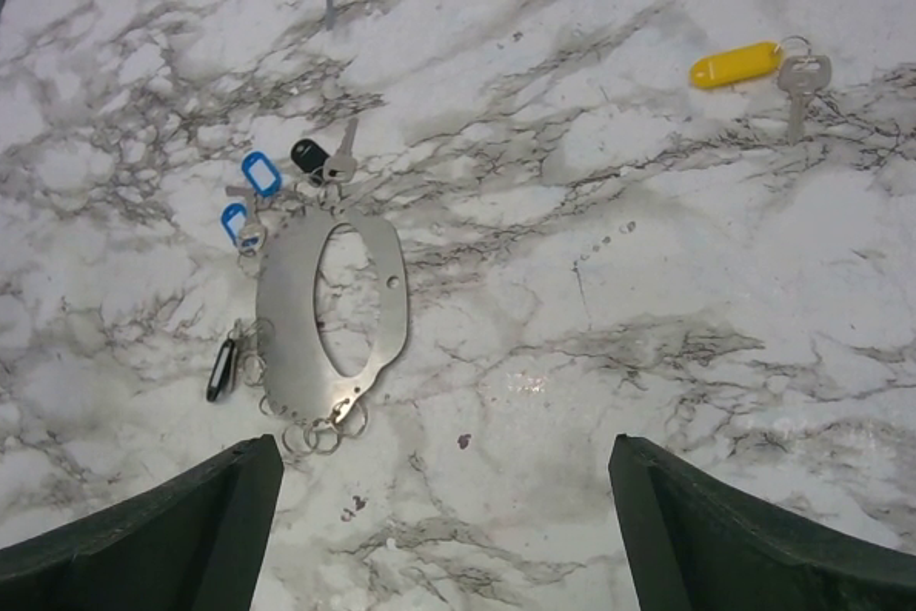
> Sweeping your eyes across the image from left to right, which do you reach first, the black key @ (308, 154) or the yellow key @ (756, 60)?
the black key
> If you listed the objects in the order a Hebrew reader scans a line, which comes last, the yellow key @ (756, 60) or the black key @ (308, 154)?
the black key
